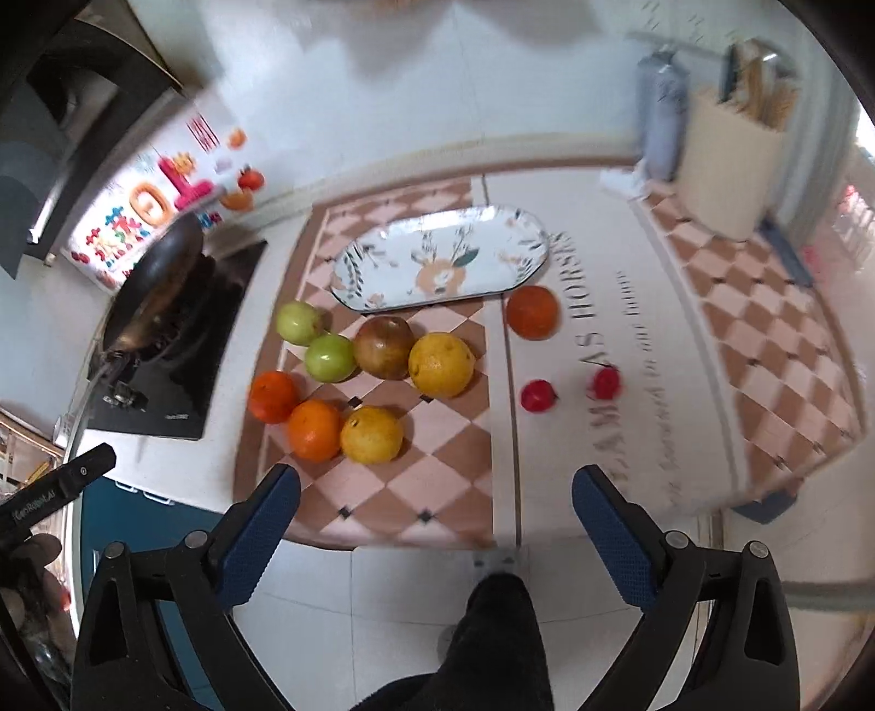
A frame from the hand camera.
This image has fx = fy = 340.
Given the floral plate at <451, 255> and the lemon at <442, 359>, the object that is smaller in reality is the lemon.
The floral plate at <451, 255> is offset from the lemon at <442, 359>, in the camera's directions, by 14 millimetres to the right, 134 millimetres up and 110 millimetres forward.
